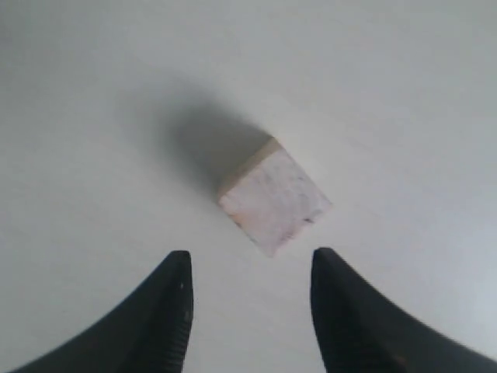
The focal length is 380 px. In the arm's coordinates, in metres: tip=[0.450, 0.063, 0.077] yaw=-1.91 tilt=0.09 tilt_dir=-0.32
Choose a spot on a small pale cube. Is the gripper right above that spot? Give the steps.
Small pale cube: pixel (269, 197)
Where the gripper would land: (249, 214)
Error right in the picture ≈ 0.009 m
Error up in the picture ≈ 0.007 m
Picture right, in the arm's axes = (cos(yaw), sin(yaw)) = (cos(-1.91), sin(-1.91)) = (-0.333, -0.943)
Picture up, in the arm's axes = (-sin(yaw), cos(yaw)) = (0.943, -0.333)
Move = error right × picture right + error up × picture up = 0.009 × (-0.333, -0.943) + 0.007 × (0.943, -0.333) = (0.004, -0.011) m
New position = tip + move = (0.450, 0.063) + (0.004, -0.011) = (0.454, 0.052) m
Distance to move = √(0.004² + (-0.011)²) = 0.012 m
Lined up (within 0.02 m)? 0.012 < 0.02, so yes
